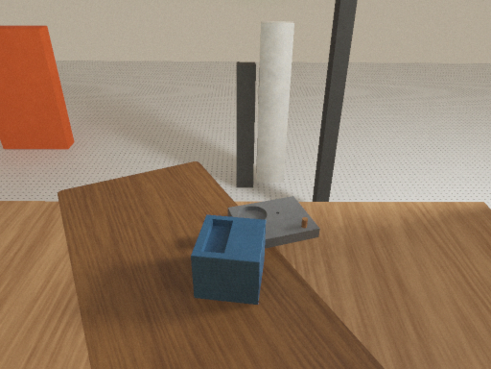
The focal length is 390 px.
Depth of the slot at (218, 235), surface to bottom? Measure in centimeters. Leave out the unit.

1

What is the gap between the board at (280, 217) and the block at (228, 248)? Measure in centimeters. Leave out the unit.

1

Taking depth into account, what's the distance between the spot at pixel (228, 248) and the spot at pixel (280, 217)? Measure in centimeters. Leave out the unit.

15

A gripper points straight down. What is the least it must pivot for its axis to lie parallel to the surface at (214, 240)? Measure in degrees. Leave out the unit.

89

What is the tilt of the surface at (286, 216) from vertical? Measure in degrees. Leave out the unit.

90

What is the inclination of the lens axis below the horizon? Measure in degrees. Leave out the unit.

31

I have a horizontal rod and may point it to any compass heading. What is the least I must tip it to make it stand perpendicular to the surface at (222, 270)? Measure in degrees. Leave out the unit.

0

